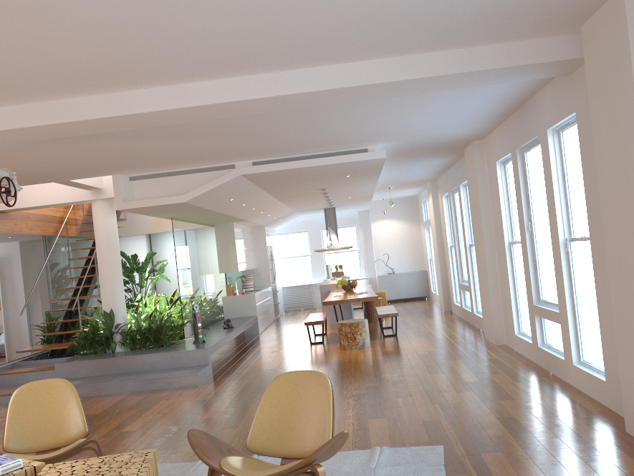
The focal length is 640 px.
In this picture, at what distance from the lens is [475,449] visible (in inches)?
169

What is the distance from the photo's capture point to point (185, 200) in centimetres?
789

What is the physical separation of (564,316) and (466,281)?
541cm

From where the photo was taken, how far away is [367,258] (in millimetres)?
17560

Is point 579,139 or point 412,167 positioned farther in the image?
point 412,167

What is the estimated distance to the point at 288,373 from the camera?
3.91 m

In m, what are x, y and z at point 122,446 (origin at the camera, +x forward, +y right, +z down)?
(5.33, -1.64, 1.77)

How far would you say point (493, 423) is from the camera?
16.0 feet

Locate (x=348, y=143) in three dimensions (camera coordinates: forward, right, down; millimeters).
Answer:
(7550, 373, -1114)

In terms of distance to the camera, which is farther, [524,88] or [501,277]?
[501,277]

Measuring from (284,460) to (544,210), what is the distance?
3.95m

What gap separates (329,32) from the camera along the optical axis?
3976 millimetres

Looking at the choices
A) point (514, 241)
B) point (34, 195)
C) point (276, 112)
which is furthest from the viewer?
point (34, 195)

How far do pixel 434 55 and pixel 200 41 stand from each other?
1.72 meters

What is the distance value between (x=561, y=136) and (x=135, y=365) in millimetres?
5923

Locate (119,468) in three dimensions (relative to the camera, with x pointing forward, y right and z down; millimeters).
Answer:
(3018, -945, 1104)

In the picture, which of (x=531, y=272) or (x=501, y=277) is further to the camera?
(x=501, y=277)

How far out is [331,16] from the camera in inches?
146

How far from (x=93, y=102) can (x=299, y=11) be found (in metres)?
1.98

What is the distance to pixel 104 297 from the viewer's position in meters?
9.10

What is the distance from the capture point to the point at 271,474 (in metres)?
3.13

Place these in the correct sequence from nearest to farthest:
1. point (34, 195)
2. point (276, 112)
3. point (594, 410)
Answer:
point (594, 410) → point (276, 112) → point (34, 195)

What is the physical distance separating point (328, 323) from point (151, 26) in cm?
975
